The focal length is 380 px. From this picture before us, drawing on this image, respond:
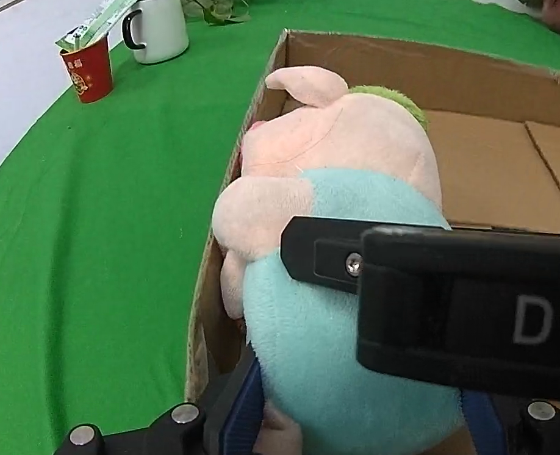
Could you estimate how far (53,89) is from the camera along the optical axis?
0.97m

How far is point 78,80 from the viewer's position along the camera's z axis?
1.402 feet

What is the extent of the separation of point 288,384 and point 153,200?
0.23 m

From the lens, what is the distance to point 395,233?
5.9 centimetres

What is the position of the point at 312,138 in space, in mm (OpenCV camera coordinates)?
(13, -37, 155)

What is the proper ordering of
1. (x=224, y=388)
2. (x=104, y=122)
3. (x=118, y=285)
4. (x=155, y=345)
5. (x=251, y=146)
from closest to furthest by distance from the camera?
(x=224, y=388), (x=251, y=146), (x=155, y=345), (x=118, y=285), (x=104, y=122)

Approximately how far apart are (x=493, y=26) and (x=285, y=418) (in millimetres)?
846

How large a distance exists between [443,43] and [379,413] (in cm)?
60.4

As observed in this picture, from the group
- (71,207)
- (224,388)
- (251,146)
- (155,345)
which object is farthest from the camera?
(71,207)

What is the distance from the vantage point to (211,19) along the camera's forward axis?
2.072 feet

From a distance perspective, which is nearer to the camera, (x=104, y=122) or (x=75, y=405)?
(x=75, y=405)

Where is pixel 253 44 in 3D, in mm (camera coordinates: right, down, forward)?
(-51, -274, 524)

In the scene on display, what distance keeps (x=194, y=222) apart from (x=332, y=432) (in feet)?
0.67

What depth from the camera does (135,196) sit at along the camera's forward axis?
296mm

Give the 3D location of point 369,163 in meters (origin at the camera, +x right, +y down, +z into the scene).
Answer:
(0.034, -0.025, 0.141)

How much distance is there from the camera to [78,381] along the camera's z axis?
0.618ft

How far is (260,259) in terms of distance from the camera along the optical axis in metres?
0.12

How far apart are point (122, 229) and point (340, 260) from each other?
226 mm

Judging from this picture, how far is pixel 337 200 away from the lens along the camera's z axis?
12.1cm

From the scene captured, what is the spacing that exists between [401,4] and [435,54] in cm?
50.7

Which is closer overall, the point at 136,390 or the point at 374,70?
the point at 136,390

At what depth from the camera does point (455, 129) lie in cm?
33.2

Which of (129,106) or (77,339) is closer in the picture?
(77,339)
